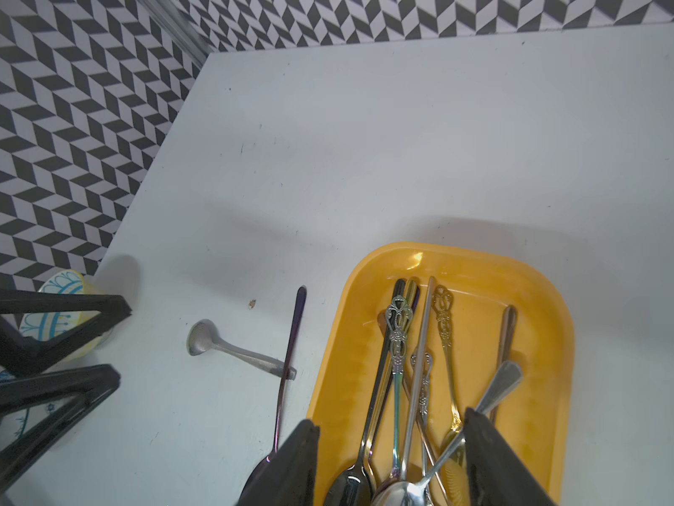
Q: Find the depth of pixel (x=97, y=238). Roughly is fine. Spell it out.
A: Fifty-five centimetres
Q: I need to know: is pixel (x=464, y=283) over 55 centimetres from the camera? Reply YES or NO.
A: NO
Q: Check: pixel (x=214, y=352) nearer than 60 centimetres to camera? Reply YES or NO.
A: YES
